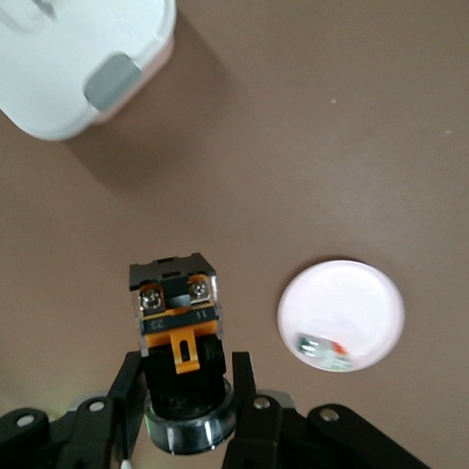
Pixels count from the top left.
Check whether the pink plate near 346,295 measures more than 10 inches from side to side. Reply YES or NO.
NO.
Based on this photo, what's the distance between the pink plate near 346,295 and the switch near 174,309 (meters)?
0.525
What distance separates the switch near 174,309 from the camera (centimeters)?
13.5
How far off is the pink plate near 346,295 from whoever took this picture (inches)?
23.8
